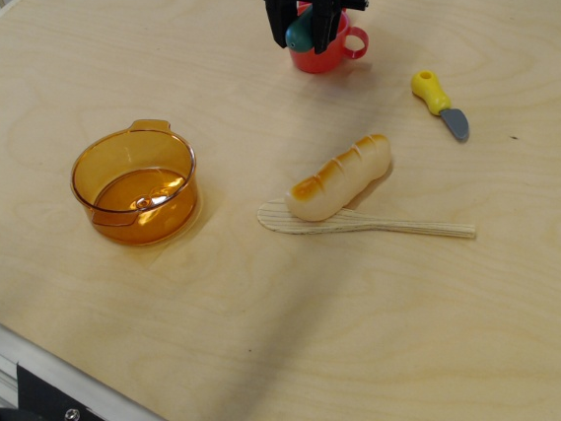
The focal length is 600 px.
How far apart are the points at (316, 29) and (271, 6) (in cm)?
3.9
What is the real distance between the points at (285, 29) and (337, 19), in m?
0.043
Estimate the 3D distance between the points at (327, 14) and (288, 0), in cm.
4.4
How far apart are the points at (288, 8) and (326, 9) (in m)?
0.046
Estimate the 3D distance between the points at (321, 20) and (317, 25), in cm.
0.6
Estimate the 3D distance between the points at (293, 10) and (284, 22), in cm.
1.7
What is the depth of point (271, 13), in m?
0.465
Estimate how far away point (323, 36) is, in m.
0.460
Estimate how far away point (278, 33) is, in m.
0.475
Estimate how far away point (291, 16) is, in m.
0.485
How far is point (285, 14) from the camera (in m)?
0.473
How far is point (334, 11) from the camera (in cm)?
45.0
